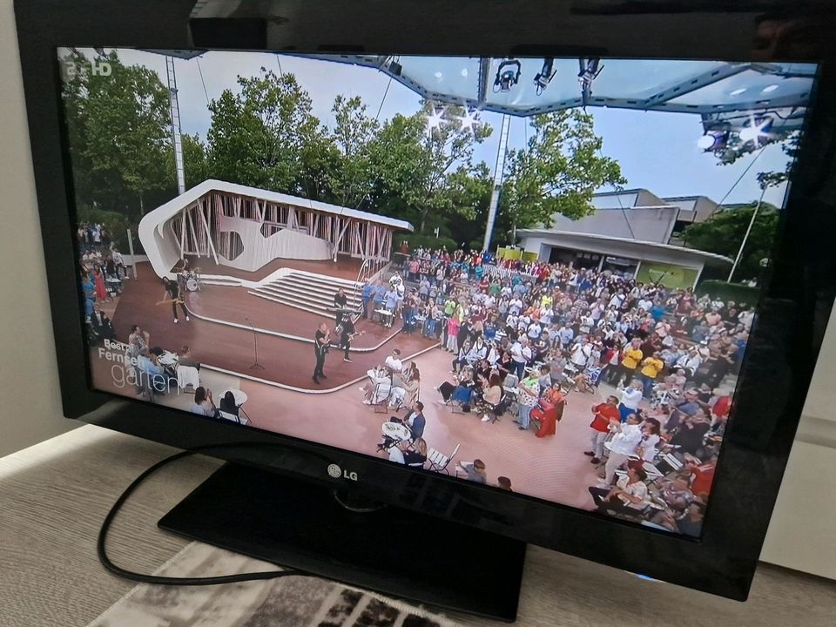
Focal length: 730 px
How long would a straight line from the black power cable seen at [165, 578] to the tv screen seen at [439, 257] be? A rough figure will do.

About 41 centimeters.

